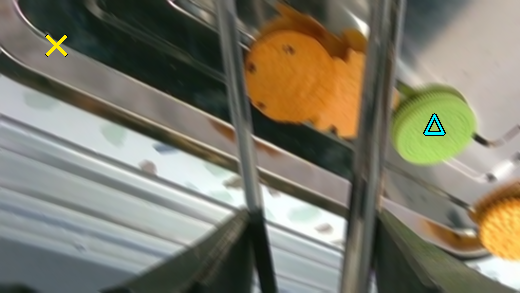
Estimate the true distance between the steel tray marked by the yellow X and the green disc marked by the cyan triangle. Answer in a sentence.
They're about 17.9 centimeters apart.
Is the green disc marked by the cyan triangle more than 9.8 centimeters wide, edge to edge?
no
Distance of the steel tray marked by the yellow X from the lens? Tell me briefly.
17.3 centimeters.
